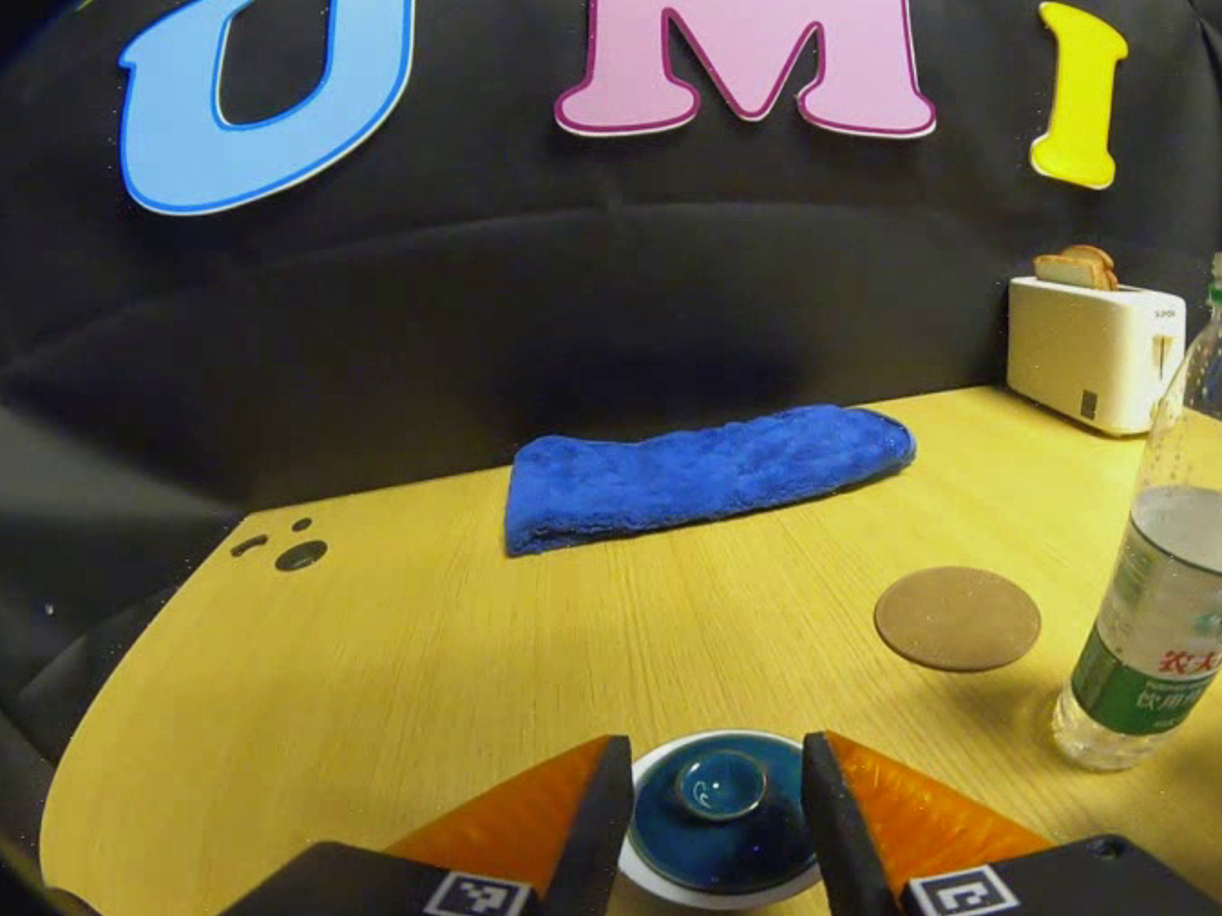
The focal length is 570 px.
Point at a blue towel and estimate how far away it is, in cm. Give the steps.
Location: (594, 487)
Opposite edges: (508, 500), (901, 427)
Size in pixels = sqrt((901 - 508)**2 + (500 - 427)**2) = 400 px
Real size ~ 34.0 cm
Distance from the camera = focal length * real size / size in pixels = 570 * 34.0 / 400 = 48.5 cm
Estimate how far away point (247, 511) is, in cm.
48.8
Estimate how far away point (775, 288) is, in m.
0.509
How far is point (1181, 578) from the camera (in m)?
0.123
